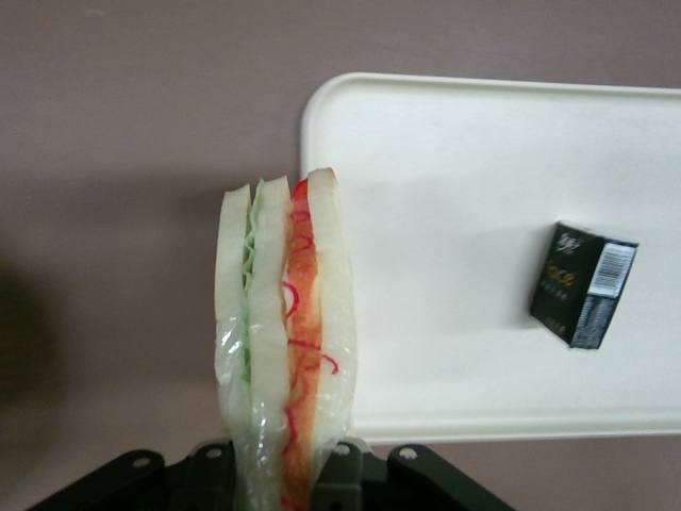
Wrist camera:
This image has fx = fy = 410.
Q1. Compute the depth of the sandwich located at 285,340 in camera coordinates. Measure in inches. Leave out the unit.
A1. 4.9

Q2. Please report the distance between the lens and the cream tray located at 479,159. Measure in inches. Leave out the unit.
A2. 11.1

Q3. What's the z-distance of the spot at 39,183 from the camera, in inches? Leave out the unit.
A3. 10.4

